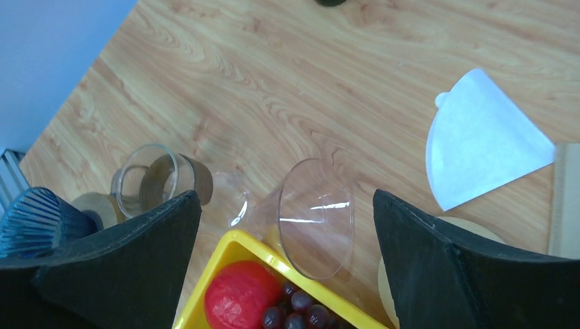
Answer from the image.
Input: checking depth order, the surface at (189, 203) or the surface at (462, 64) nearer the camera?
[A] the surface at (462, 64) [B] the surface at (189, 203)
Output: B
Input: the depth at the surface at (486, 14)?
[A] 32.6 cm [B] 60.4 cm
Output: A
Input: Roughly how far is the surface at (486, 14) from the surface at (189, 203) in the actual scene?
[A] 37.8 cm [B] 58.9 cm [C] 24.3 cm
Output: A
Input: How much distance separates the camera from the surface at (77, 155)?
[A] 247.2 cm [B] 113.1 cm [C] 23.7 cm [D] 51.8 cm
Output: D
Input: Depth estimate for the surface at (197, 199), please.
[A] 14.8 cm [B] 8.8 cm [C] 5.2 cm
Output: A
